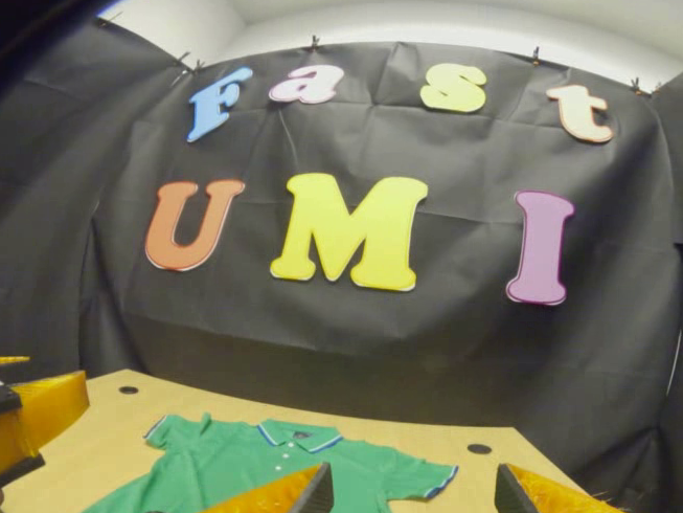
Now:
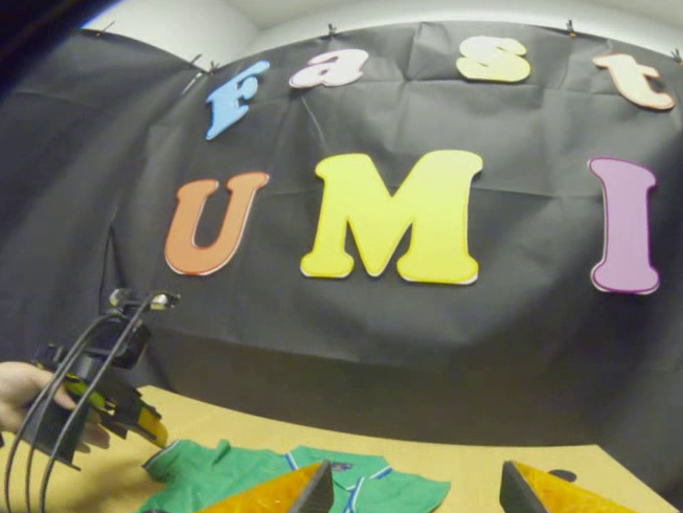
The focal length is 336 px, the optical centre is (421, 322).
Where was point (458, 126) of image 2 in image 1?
[412, 153]
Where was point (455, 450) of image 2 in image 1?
[394, 425]
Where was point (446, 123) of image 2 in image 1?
[402, 149]
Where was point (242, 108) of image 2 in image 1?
[223, 114]
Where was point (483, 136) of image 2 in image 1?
[432, 164]
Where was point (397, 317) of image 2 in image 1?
[348, 315]
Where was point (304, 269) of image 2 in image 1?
[273, 271]
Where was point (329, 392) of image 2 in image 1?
[290, 375]
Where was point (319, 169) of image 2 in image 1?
[290, 184]
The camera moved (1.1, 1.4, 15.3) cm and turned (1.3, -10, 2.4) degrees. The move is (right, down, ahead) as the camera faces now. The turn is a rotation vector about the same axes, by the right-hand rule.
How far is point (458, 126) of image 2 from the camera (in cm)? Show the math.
Match in image 1: (412, 153)
Lens distortion: too large to triangulate
Estimated depth: about 62.8 cm
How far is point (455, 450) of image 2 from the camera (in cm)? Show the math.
Match in image 1: (394, 425)
Lens distortion: too large to triangulate
Estimated depth: about 61.7 cm
